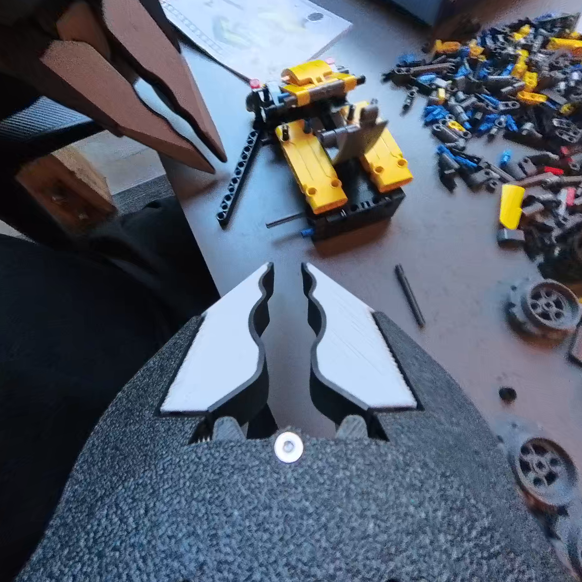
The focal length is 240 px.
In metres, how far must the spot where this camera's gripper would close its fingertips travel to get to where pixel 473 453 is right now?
0.12

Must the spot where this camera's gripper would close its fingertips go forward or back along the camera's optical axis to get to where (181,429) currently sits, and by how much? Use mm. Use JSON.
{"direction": "back", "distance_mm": 94}

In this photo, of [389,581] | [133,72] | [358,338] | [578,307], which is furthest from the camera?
[133,72]

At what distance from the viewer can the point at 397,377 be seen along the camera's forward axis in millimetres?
71

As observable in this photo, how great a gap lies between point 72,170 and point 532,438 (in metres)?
1.18

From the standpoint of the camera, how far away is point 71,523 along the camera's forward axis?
0.04m

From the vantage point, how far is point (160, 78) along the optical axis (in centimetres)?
15.6

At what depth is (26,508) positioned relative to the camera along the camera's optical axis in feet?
0.37

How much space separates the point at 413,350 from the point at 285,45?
0.31 metres

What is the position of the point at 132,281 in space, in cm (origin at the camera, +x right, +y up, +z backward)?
(-15.9, 0.9, -24.5)

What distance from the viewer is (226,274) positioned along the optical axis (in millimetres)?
176

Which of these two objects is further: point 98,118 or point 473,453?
point 98,118

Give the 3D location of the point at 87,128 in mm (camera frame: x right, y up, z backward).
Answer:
(-216, 173, -259)

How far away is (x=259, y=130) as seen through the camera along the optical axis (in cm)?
20.6

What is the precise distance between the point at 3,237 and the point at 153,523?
0.25 metres

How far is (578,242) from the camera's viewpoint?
0.519ft

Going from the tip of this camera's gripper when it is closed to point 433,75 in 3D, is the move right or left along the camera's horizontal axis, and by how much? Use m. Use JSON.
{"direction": "right", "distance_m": 0.128}

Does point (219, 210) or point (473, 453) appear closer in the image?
point (473, 453)

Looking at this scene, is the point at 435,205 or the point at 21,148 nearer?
the point at 435,205

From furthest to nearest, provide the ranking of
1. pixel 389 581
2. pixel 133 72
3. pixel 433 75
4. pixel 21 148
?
1. pixel 21 148
2. pixel 433 75
3. pixel 133 72
4. pixel 389 581

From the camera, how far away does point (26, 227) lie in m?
0.34

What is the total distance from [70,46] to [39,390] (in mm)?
190

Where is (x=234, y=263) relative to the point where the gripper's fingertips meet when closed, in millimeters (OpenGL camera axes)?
(-41, 6, -25)

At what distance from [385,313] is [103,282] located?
9.26 inches

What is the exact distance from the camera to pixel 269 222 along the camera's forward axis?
179mm

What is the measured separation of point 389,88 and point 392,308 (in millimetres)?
207

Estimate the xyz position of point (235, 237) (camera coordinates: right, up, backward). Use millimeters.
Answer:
(-42, 40, -184)
